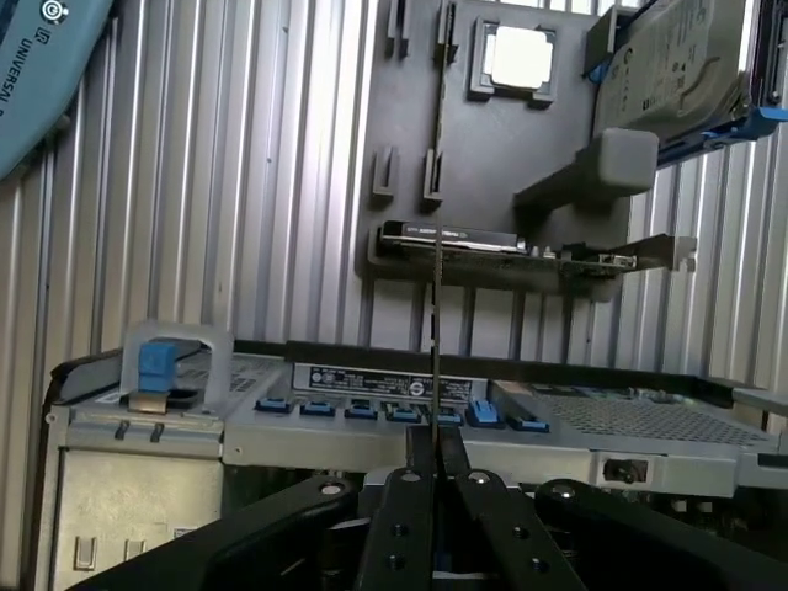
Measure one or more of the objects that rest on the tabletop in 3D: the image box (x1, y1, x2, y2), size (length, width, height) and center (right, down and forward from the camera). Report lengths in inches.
1. gray plastic holder: [582, 6, 638, 76], [1.6, 0.7, 1.9], [5.9, -7.2, 14.0] in

